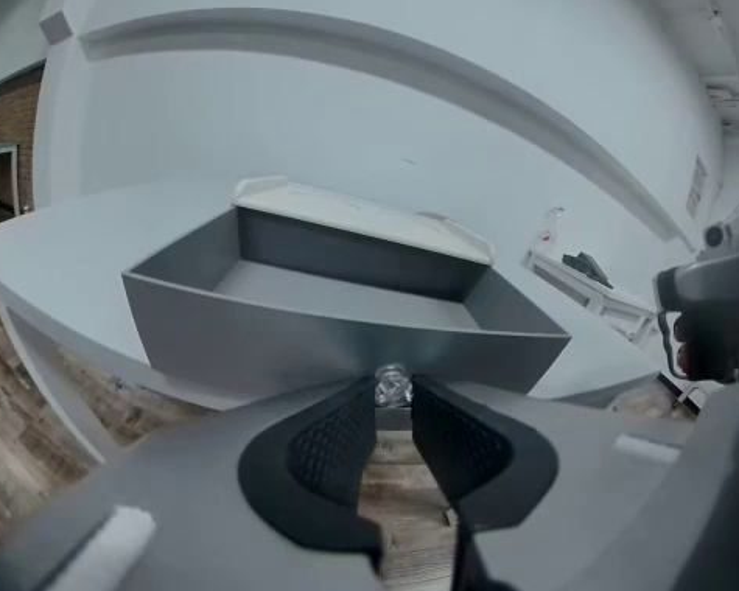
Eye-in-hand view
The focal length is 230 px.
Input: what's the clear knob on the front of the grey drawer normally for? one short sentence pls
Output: It is gripped to pull the drawer open or push it shut.
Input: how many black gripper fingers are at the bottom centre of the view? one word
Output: Two
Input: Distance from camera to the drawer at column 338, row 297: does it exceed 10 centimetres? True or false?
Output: True.
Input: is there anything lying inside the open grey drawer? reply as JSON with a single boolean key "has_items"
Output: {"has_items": false}
